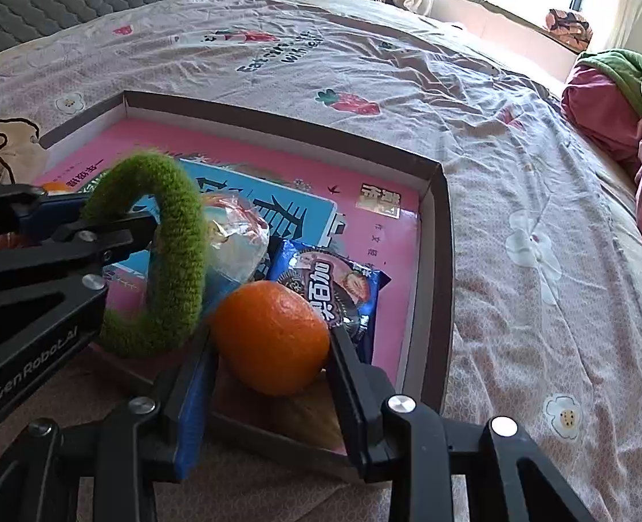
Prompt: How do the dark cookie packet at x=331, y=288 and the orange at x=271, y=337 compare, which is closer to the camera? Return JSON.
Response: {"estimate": "orange"}

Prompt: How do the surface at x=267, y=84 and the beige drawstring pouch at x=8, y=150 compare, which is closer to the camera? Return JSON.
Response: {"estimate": "beige drawstring pouch at x=8, y=150"}

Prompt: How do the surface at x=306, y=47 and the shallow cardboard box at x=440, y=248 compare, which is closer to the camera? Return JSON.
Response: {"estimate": "shallow cardboard box at x=440, y=248"}

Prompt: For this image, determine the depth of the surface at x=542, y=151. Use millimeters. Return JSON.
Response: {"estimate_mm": 411}

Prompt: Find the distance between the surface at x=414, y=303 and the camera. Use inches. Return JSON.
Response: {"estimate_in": 7.7}

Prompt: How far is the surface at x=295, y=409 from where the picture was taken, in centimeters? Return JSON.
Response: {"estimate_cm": 11.3}

